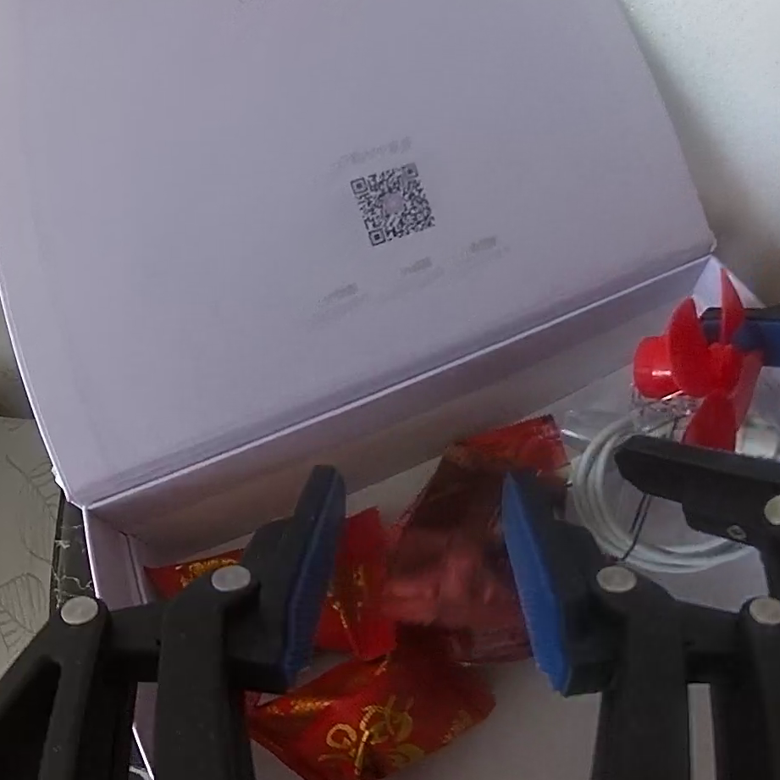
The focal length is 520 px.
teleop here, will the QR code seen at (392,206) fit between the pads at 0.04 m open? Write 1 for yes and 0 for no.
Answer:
1
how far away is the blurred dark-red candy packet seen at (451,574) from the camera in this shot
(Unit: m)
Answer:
approx. 0.127 m
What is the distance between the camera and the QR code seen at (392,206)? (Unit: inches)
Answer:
approx. 5.3 in
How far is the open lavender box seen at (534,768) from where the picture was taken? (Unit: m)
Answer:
approx. 0.116 m
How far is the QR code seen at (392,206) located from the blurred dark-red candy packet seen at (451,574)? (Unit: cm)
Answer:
approx. 9.9 cm
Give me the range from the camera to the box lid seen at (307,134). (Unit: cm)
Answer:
approx. 12.8 cm
